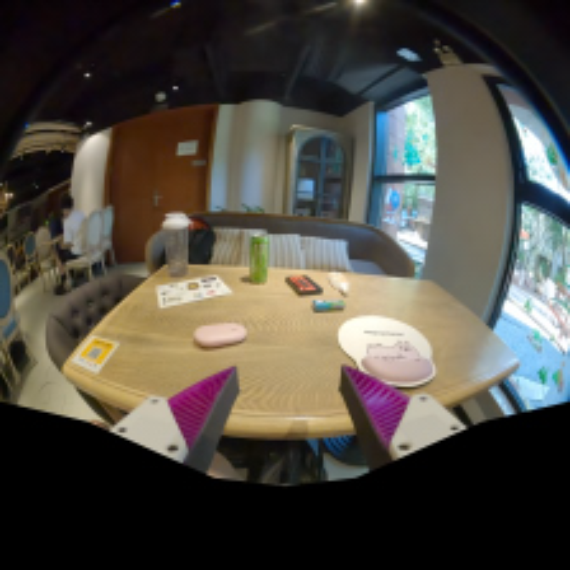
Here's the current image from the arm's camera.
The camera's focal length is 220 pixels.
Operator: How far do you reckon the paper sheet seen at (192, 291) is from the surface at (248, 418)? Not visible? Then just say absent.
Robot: 17.8 in.
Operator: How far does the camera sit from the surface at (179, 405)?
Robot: 3.6 in.
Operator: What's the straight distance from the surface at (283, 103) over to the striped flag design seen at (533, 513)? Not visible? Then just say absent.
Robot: absent
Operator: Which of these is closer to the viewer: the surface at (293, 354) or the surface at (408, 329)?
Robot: The surface at (293, 354).
